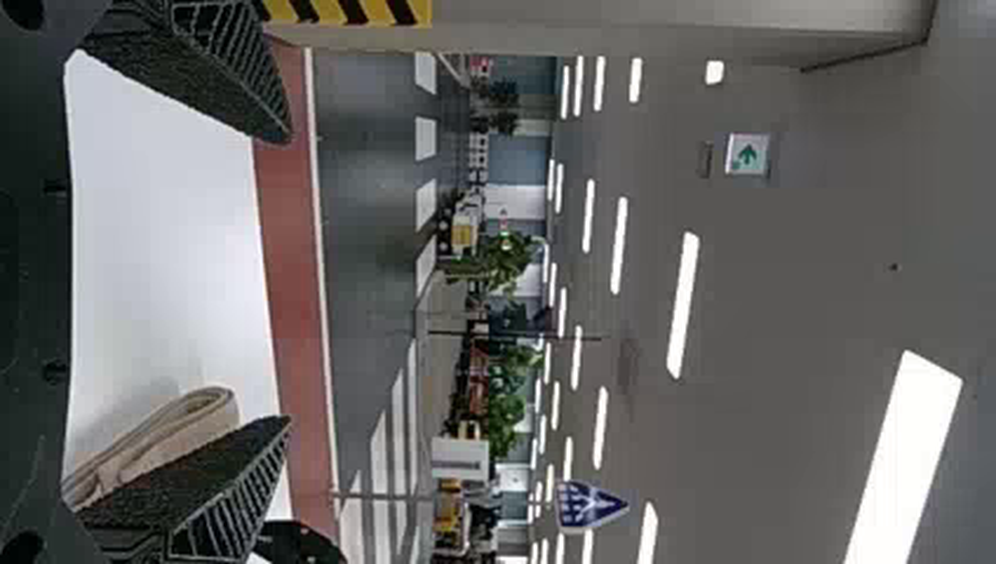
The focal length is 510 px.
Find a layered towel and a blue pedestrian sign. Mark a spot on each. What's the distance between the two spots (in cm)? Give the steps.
Layered towel: pixel (196, 419), depth ≈ 41.9 cm
Blue pedestrian sign: pixel (590, 508), depth ≈ 335.2 cm
Gap in the image plane ≈ 164.2 cm
Depth gap = 335.2 - 41.9 = 293.3 cm
Distance = √(gap in the image plane² + depth gap²) = √(164.2² + 293.3²) = 336.1 cm
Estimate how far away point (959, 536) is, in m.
1.755
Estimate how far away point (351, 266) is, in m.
3.859
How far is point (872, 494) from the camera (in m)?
2.134
